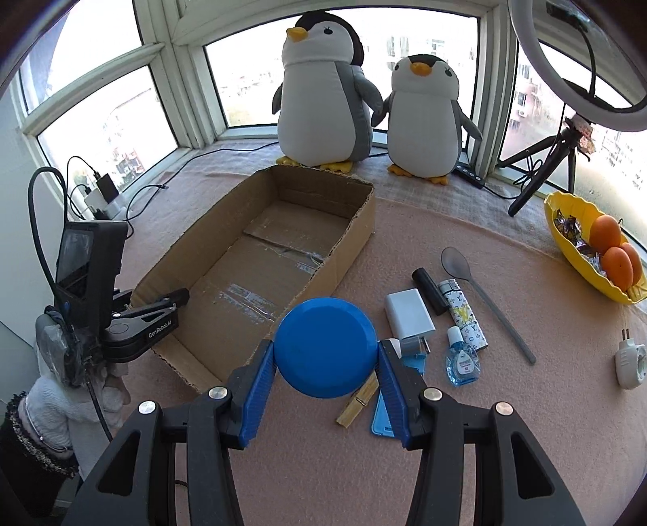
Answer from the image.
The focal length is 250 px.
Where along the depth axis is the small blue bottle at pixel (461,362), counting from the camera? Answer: 18.4 centimeters
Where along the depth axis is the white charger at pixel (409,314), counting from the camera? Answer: 21.2 centimeters
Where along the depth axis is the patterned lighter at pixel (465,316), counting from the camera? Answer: 21.5 centimeters
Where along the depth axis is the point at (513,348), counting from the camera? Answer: 19.5 centimeters
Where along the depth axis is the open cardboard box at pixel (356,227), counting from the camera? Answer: 23.6 centimeters
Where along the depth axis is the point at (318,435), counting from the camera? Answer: 17.9 centimeters
